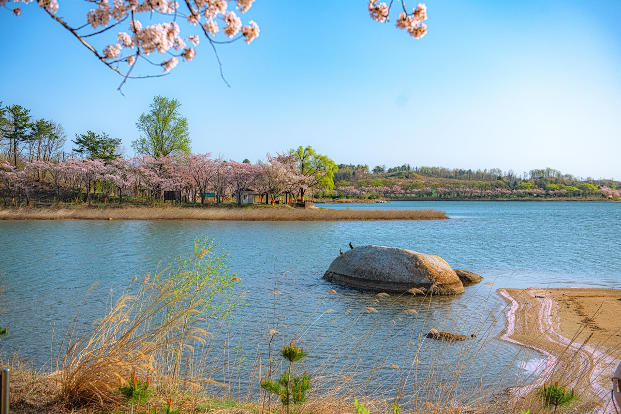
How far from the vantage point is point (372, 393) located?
5.31 meters

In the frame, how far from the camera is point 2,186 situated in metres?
49.7

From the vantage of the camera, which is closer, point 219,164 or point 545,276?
point 545,276

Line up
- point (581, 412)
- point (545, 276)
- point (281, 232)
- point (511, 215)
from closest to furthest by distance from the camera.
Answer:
1. point (581, 412)
2. point (545, 276)
3. point (281, 232)
4. point (511, 215)

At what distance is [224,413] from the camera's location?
3.67m

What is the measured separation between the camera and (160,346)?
178 inches

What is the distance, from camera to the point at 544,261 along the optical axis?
59.4 feet

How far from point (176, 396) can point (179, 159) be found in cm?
5507

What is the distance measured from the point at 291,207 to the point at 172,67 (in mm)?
49392

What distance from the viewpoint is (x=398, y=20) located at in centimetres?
460

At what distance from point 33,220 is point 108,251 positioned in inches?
873

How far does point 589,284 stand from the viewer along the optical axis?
13.0m

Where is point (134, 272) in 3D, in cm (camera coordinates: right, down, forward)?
(-578, 217, 1307)

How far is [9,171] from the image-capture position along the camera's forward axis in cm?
4650

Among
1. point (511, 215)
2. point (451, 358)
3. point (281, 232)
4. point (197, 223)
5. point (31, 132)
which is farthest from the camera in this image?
point (511, 215)

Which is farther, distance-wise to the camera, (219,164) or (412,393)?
(219,164)

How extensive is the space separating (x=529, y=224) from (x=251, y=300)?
1545 inches

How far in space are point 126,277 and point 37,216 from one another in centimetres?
2874

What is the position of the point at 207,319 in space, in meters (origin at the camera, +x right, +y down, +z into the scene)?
(-1.96, 2.15, 7.59)

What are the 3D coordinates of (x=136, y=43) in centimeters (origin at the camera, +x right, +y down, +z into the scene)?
(-167, -157, 381)

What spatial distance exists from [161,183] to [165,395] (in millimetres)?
53140

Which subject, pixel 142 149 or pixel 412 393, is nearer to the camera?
pixel 412 393

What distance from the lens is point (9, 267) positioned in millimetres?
13766
